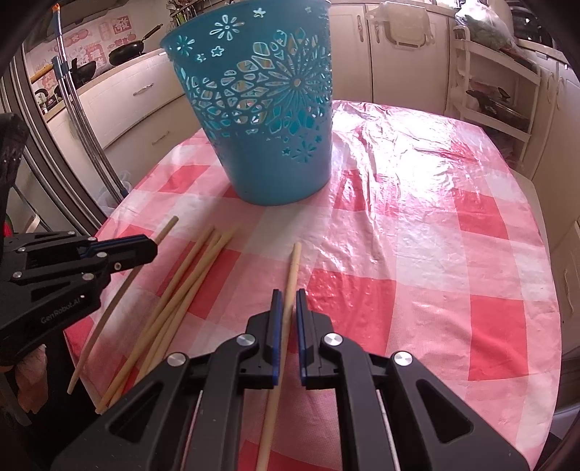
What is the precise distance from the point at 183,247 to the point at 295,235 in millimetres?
95

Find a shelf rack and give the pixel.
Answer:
(497, 101)

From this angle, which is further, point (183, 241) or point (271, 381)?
point (183, 241)

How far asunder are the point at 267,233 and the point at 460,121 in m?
0.377

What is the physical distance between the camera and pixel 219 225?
0.186 meters

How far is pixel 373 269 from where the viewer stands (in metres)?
0.135

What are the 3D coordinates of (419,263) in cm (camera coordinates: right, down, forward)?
(8.6, 1.4, 13.0)

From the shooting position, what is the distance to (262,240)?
6.57 inches

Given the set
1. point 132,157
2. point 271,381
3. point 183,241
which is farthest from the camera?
point 132,157

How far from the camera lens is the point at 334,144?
239mm

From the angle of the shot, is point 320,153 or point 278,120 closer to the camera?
point 278,120

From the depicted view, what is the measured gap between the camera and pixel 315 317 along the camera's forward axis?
97mm

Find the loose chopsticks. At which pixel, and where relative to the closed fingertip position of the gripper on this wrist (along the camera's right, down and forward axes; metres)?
(189,275), offset (-0.078, -0.011, 0.028)

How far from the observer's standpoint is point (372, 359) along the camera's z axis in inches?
2.84

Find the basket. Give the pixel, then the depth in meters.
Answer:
[268,120], 0.124 meters

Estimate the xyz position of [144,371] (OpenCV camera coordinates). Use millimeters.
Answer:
(-98, 87, 107)

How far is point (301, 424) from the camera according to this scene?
8.3 centimetres

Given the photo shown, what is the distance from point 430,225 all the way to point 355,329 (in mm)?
101

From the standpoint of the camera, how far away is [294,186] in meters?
0.175

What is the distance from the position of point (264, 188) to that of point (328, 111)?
0.260 feet
